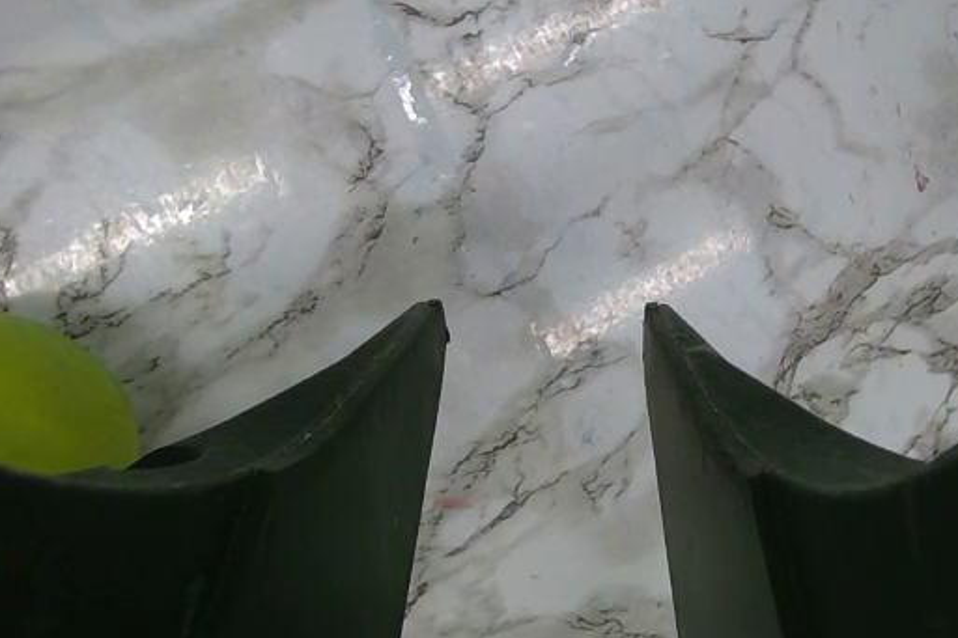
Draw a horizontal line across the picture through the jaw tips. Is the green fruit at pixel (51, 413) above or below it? Below.
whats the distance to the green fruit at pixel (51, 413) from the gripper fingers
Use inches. 4.6 inches.
